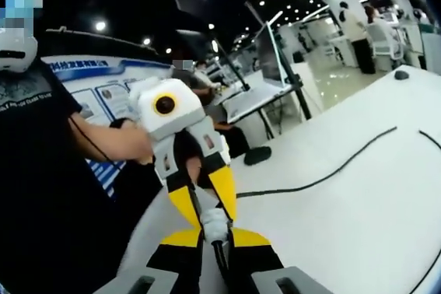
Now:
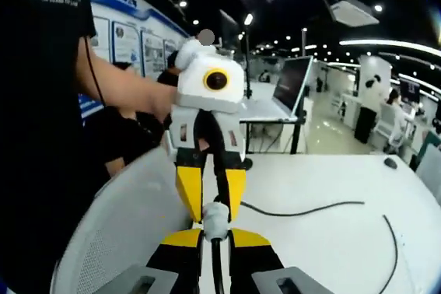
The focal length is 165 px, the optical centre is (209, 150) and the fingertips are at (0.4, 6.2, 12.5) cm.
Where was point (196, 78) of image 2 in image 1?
[149, 113]
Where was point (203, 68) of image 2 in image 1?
[148, 102]
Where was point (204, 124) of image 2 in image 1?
[184, 143]
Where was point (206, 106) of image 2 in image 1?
[176, 128]
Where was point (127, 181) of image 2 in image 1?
[155, 213]
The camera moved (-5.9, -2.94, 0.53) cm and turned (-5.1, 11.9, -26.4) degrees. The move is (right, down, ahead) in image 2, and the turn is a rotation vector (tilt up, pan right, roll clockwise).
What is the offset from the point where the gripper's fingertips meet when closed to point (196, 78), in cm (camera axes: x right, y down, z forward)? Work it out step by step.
In image 1: (149, 113)
Lens distortion: small
With the camera's turn undone = (149, 113) rotated by (5.1, -11.9, 26.4) degrees = (135, 59)
Parallax in x = 135 − 196 = -61 px
Pixels from centre = 135 − 209 = -74 px
Depth = (focal length × move right − pixels from centre × move ahead) / parallax = (165 × (-5.9) − (-74) × 0.53) / (-61) = (-973.5 − (-39.22)) / (-61) = -934.28 / (-61) = 15.3 cm
Right of the camera ≈ -1.3 cm
Down from the camera ≈ -7.1 cm
From the fingertips = (right, down, depth) − fingertips = (-1.3, -7.1, 15.3) − (0.4, 6.2, 12.5) = (-1.7, -13.3, 2.8) cm
Between the fingers? no
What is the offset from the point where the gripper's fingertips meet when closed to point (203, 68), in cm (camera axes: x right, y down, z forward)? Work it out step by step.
In image 1: (148, 102)
Lens distortion: small
With the camera's turn undone = (148, 102) rotated by (5.1, -11.9, 26.4) degrees = (140, 47)
Parallax in x = 140 − 203 = -63 px
Pixels from centre = 140 − 209 = -69 px
Depth = (focal length × move right − pixels from centre × move ahead) / parallax = (165 × (-5.9) − (-69) × 0.53) / (-63) = (-973.5 − (-36.57)) / (-63) = -936.93 / (-63) = 14.9 cm
Right of the camera ≈ -0.6 cm
Down from the camera ≈ -8.1 cm
From the fingertips = (right, down, depth) − fingertips = (-0.6, -8.1, 14.9) − (0.4, 6.2, 12.5) = (-1.0, -14.3, 2.4) cm
Between the fingers? no
